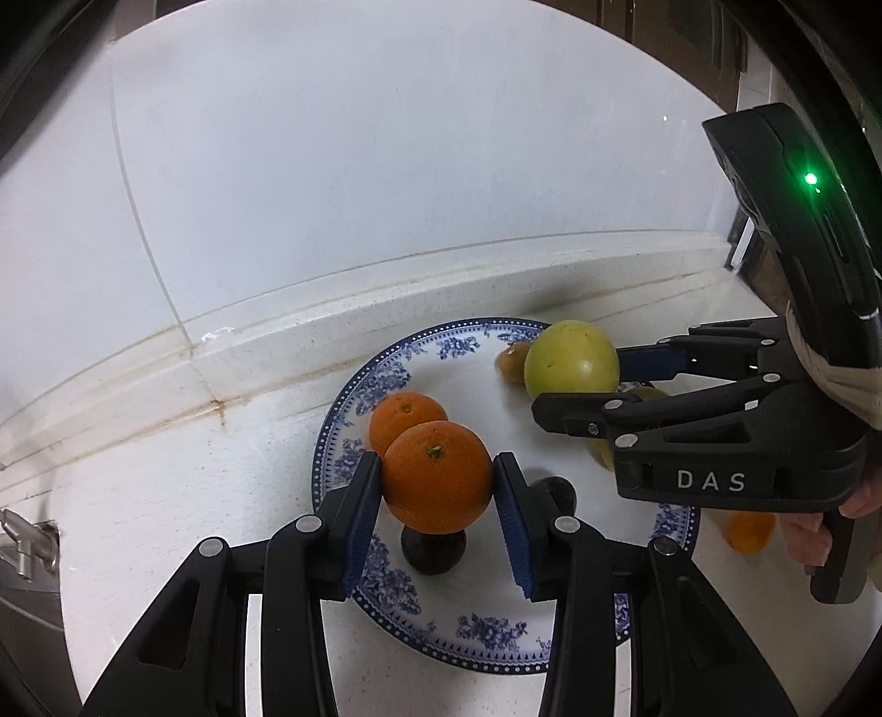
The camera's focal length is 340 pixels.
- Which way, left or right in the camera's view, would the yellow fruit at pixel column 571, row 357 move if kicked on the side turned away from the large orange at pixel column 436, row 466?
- left
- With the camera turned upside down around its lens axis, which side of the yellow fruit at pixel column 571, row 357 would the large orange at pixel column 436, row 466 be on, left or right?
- right
